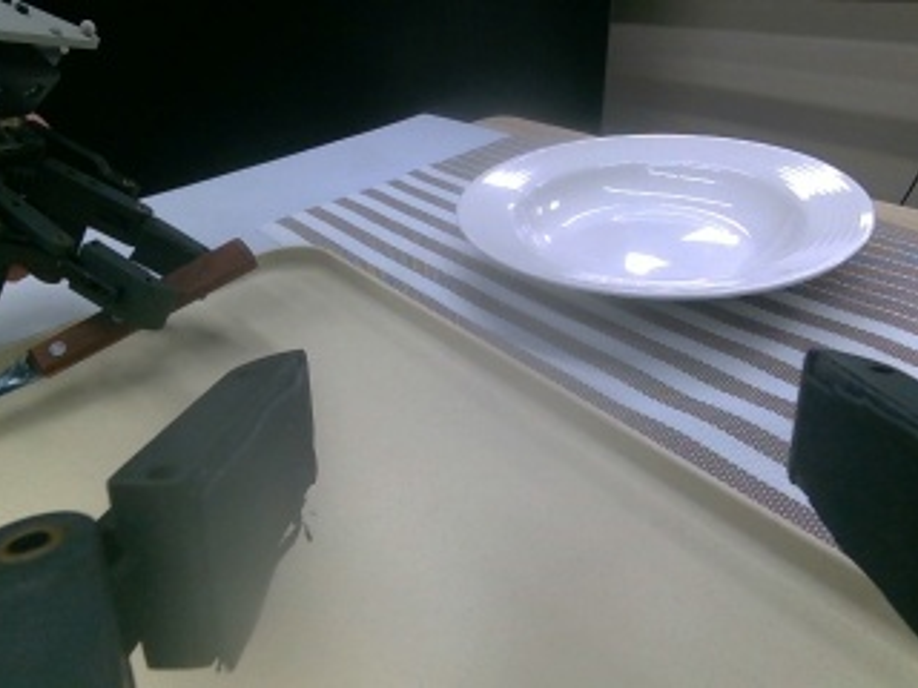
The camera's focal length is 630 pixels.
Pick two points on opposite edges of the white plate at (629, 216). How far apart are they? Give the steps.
Physical size: about 20.1 cm
Edge pixels: (460, 216), (873, 216)
Apparent size = 873 - 460 = 413 px
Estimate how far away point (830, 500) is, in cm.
8.7
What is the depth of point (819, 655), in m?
0.159
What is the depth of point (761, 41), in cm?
135.2
